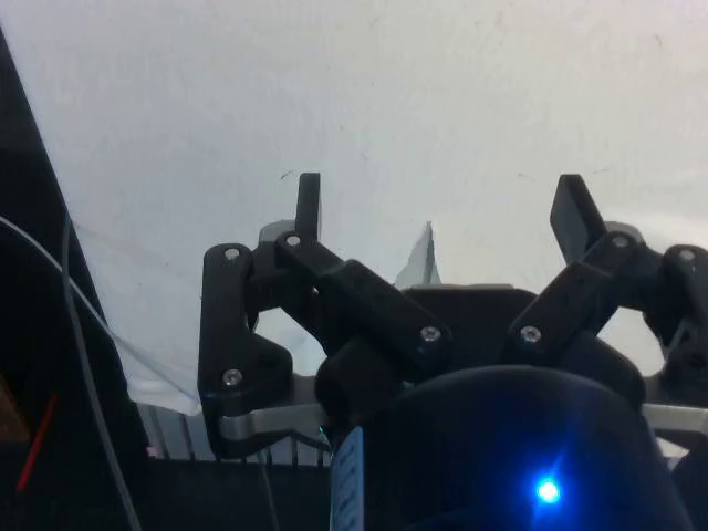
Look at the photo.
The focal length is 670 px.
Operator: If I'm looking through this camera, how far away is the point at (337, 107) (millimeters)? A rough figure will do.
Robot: approximately 599 millimetres
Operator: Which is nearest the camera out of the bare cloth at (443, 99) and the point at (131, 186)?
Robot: the bare cloth at (443, 99)
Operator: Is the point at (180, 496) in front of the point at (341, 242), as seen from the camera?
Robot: no
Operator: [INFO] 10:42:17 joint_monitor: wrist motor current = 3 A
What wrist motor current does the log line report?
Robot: The log reports a wrist motor current of 3 A.
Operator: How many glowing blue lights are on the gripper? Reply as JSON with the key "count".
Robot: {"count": 1}
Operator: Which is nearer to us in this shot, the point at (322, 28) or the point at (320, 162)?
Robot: the point at (322, 28)
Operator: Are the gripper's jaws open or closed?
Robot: Open
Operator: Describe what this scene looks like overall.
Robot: A black robot gripper is seen from above, over a large white sheet-like surface. To the left is a dark area with thin cables and a thin red object. Some pale slats show below the edge of the white surface.
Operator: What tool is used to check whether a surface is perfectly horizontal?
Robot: A spirit level
